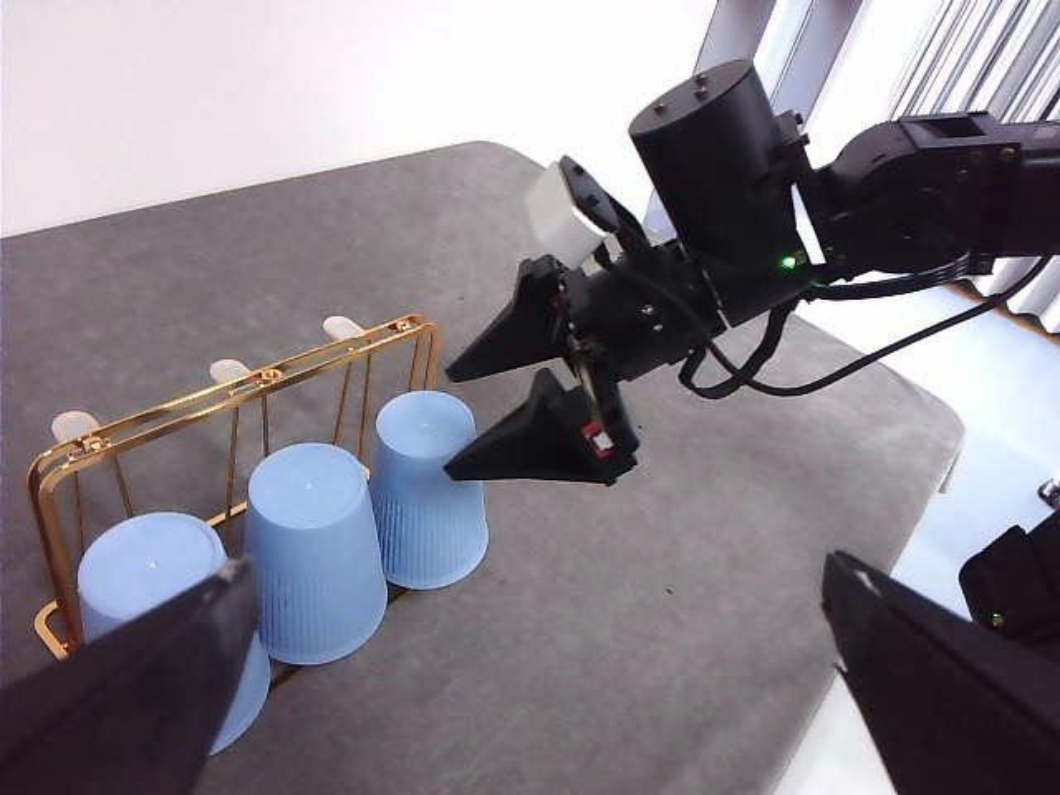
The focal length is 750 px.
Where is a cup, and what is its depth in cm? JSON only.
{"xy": [428, 512], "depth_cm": 44.2}
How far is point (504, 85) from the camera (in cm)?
120.6
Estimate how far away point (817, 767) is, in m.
0.500
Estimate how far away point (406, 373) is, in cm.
70.3
